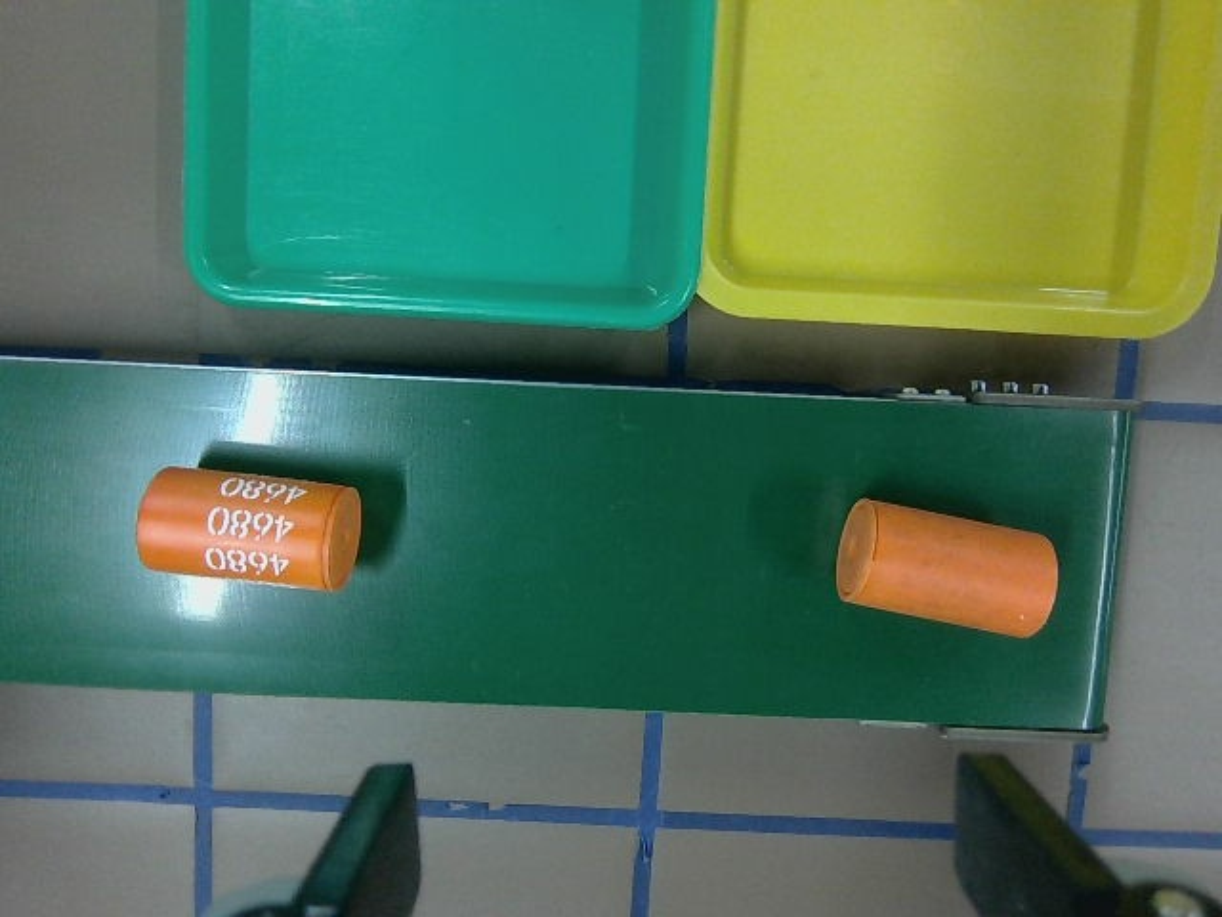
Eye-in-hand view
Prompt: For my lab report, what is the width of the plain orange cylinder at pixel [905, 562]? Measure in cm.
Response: About 4.5cm.

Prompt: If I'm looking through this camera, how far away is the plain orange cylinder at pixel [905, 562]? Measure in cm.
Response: About 38.2cm.

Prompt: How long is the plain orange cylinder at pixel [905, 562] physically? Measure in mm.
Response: About 92mm.

